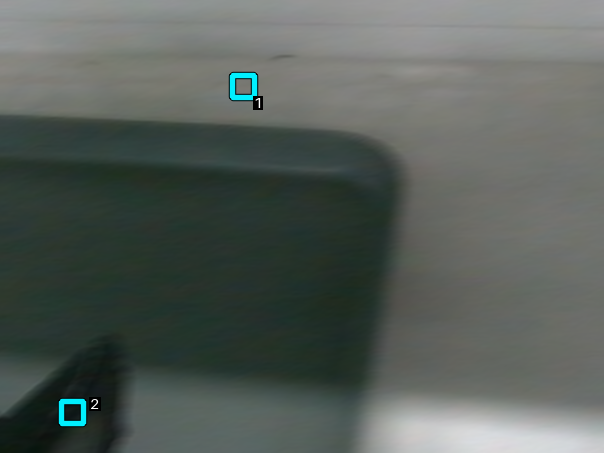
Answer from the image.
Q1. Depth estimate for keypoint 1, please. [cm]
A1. About 37.6 centimeters.

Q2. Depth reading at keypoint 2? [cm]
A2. About 8.5 centimeters.

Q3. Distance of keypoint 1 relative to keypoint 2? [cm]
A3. About 30.5 centimeters.

